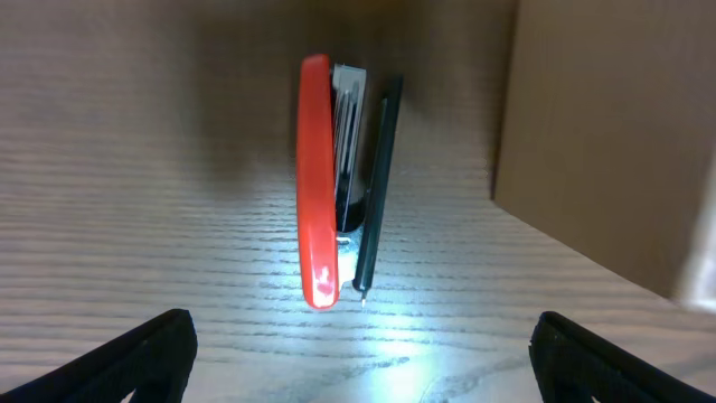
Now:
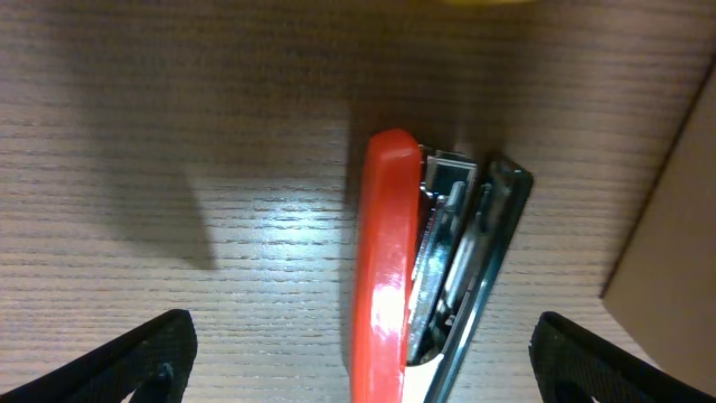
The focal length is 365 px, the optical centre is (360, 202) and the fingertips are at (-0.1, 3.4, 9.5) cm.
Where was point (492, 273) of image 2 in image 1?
[387, 157]
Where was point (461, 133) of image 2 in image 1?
[363, 60]
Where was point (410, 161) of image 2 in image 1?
[321, 63]
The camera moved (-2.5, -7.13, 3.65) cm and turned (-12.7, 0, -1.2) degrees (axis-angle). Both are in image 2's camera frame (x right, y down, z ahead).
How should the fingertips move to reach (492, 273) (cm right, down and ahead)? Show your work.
Same point in image 1: (387, 157)
Lens distortion: small
With the camera's turn undone = (387, 157) rotated by (12.7, 0, 1.2) degrees = (390, 72)
Parallax in y = 72 − 273 = -201 px
Pixels from centre = 72 − 202 = -130 px
Depth = (focal length × move down − pixels from centre × move ahead) / parallax = (365 × (-7.13) − (-130) × 3.65) / (-201) = (-2602.45 − (-474.5)) / (-201) = -2127.95 / (-201) = 10.6 cm
Right of the camera = (x − centre x) × depth / focal length = (492 − 360) × 10.6 / 365 = 3.8 cm
Down from the camera = (y − centre y) × depth / focal length = (273 − 202) × 10.6 / 365 = 2.1 cm
Offset = (right, down, depth) − fingertips = (3.8, 2.1, 10.6) − (-0.1, 3.4, 9.5) = (3.9, -1.3, 1.1) cm
Between the fingers? no
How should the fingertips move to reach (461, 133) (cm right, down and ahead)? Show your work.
Same point in image 1: (363, 60)
Lens distortion: small
With the camera's turn undone = (363, 60) rotated by (12.7, 0, 1.2) degrees = (368, -44)
Parallax in y = -44 − 133 = -177 px
Pixels from centre = -44 − 202 = -246 px
Depth = (focal length × move down − pixels from centre × move ahead) / parallax = (365 × (-7.13) − (-246) × 3.65) / (-177) = (-2602.45 − (-897.9)) / (-177) = -1704.55 / (-177) = 9.6 cm
Right of the camera = (x − centre x) × depth / focal length = (461 − 360) × 9.6 / 365 = 2.7 cm
Down from the camera = (y − centre y) × depth / focal length = (133 − 202) × 9.6 / 365 = -1.8 cm
Offset = (right, down, depth) − fingertips = (2.7, -1.8, 9.6) − (-0.1, 3.4, 9.5) = (2.8, -5.2, 0.1) cm
Between the fingers? no
